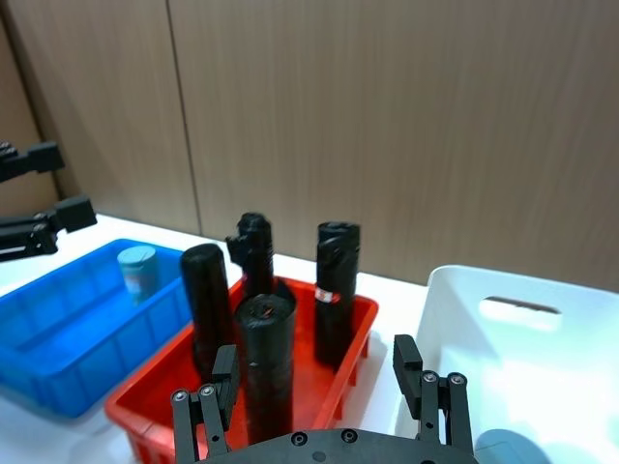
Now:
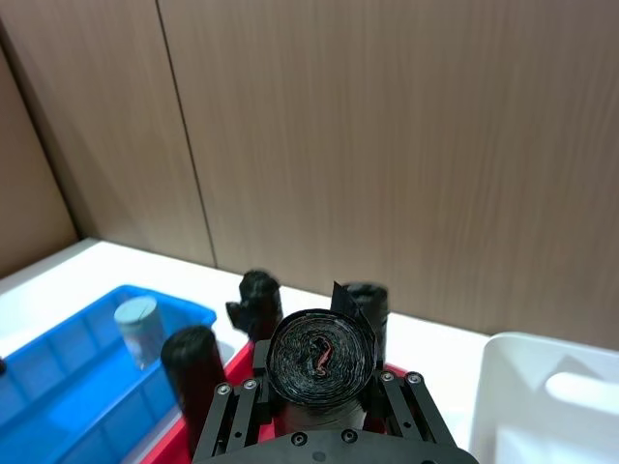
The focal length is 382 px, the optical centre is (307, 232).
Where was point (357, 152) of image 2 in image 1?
[336, 127]
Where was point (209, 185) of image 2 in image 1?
[201, 156]
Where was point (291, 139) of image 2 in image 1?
[279, 115]
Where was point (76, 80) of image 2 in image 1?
[78, 54]
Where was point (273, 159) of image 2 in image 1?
[262, 133]
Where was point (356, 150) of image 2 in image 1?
[335, 125]
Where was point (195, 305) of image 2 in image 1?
hidden
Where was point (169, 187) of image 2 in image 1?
[162, 158]
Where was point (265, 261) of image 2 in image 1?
hidden
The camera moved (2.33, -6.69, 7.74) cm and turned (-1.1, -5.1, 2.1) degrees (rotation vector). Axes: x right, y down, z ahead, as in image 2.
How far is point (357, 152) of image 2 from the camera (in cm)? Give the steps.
In image 1: (336, 127)
Lens distortion: small
Without the rotation = (336, 127) rotated by (1.1, 5.1, -2.1) degrees = (367, 116)
Shift in y = 116 - 152 = -36 px
Pixels from centre = 116 - 232 = -116 px
Depth = (focal length × move down - pixels from centre × move ahead) / shift = (382 × (-6.69) - (-116) × 7.74) / (-36) = (-2555.58 - (-897.84)) / (-36) = -1657.74 / (-36) = 46.0 cm
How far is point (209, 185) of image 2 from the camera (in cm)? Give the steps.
In image 1: (201, 156)
Lens distortion: small
Without the rotation = (201, 156) rotated by (1.1, 5.1, -2.1) degrees = (234, 153)
Shift in y = 153 - 185 = -32 px
Pixels from centre = 153 - 232 = -79 px
Depth = (focal length × move down - pixels from centre × move ahead) / shift = (382 × (-6.69) - (-79) × 7.74) / (-32) = (-2555.58 - (-611.46)) / (-32) = -1944.12 / (-32) = 60.8 cm
